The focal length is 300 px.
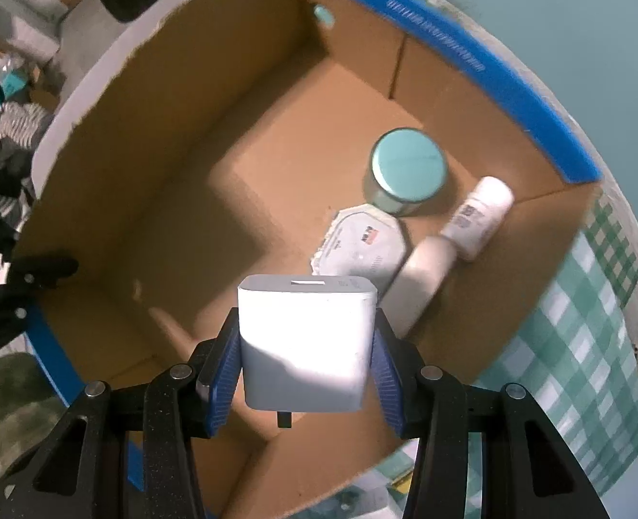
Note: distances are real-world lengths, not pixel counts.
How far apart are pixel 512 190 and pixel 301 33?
0.20 meters

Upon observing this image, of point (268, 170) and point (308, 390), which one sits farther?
point (268, 170)

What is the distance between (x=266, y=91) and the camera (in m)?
0.21

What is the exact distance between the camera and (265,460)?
0.614 ft

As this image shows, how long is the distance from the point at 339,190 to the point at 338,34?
4.68 inches

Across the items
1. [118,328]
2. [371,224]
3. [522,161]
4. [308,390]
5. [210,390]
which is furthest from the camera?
[118,328]

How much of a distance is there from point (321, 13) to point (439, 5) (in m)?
0.26

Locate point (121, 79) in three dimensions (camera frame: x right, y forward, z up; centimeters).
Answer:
(-10.7, 11.2, 9.6)

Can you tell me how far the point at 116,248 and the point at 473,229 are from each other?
28.6 cm

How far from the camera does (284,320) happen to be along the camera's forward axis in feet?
0.32

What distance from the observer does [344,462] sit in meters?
0.12

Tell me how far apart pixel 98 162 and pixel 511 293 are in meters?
0.24

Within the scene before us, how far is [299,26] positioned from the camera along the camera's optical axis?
7.16 inches

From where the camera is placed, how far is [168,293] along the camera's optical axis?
0.22 meters

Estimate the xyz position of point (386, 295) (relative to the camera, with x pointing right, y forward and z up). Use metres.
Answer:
(0.042, 0.183, -0.023)

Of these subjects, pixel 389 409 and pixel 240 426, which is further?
pixel 240 426

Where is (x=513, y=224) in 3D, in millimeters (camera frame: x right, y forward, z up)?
(127, 162, 21)

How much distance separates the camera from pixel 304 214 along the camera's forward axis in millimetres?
213

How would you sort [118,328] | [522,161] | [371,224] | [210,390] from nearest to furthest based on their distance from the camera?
[210,390] → [522,161] → [371,224] → [118,328]

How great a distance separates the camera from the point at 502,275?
13.7cm

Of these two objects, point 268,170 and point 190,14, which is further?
point 268,170

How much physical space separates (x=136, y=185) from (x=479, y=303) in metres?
0.24

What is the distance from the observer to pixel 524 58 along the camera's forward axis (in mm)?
265
